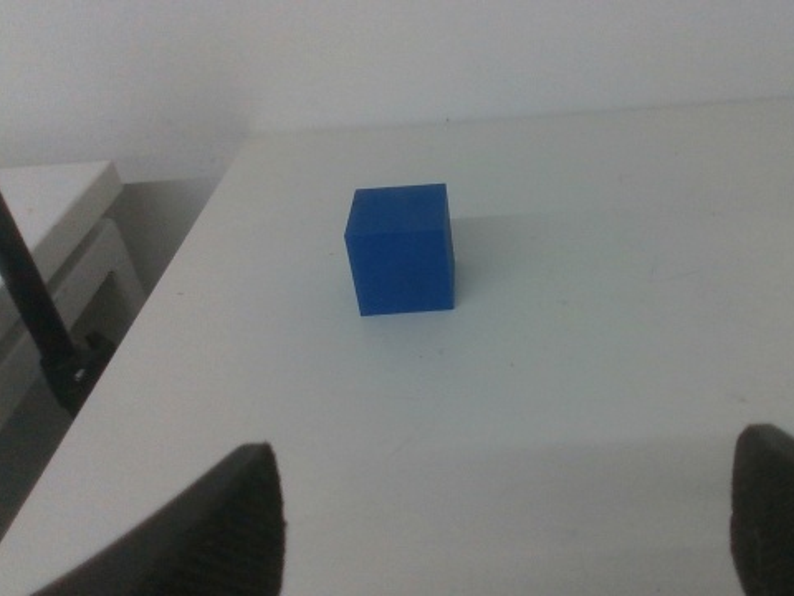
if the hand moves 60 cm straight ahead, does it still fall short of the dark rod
nope

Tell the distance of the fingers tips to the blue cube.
approx. 26.0 cm

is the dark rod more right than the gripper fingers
nope

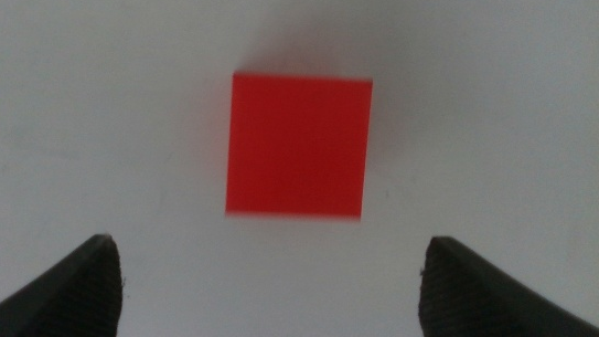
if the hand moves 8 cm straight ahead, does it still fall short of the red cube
nope

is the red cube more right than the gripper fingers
yep

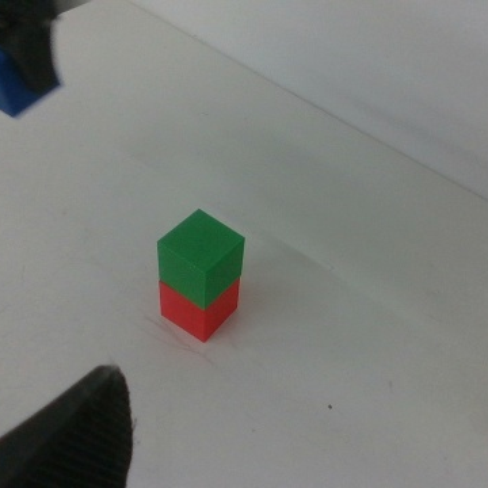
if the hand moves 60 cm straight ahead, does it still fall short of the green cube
nope

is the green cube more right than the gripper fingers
nope

